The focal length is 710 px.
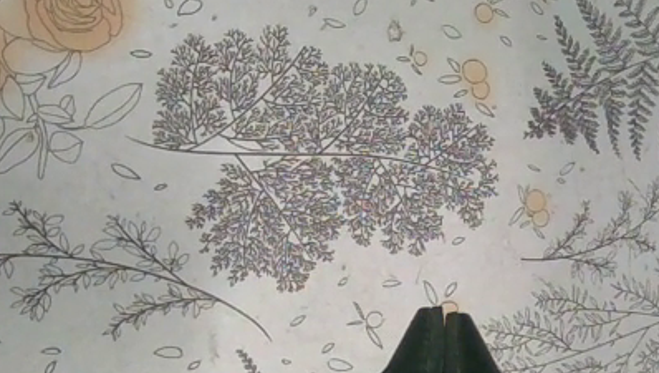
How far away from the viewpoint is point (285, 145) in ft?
0.835

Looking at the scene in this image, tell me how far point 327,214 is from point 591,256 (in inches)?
4.95

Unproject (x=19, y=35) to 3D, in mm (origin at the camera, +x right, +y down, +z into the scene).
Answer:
(-88, -43, 228)

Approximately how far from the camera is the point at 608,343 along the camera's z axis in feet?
0.999

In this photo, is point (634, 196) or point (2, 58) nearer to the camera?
point (2, 58)

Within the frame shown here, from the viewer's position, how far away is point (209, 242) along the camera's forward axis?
245mm

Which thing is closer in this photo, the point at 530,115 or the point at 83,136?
the point at 83,136

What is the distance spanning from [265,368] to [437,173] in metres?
0.097

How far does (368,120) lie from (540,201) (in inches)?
3.33

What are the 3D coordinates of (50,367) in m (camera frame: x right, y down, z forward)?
(-0.082, 0.055, 0.229)

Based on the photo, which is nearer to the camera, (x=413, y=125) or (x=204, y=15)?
(x=204, y=15)

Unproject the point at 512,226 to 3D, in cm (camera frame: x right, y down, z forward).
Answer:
(7.6, 1.6, 28.7)

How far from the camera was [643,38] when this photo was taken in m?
0.313

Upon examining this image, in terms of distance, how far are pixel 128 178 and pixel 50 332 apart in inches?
2.03

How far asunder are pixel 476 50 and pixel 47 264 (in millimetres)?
170

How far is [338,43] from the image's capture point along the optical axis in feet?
0.859

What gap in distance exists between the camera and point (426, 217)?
0.273 m

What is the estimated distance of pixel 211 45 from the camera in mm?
247

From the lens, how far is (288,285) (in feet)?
0.835

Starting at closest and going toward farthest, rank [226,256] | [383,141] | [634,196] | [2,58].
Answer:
[2,58] → [226,256] → [383,141] → [634,196]

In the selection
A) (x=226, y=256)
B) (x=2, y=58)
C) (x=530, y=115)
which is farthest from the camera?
(x=530, y=115)

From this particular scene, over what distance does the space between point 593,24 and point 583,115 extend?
0.041 m

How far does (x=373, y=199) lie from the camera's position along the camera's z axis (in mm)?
266
